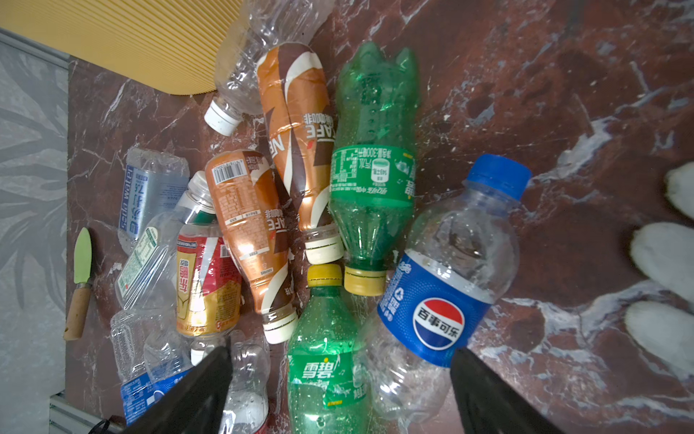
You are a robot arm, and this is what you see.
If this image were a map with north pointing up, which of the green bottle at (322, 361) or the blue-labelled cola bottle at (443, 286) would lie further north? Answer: the blue-labelled cola bottle
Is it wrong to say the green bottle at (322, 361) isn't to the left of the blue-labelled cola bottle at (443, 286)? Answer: yes
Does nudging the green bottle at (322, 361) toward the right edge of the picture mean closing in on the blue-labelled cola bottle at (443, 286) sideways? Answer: yes
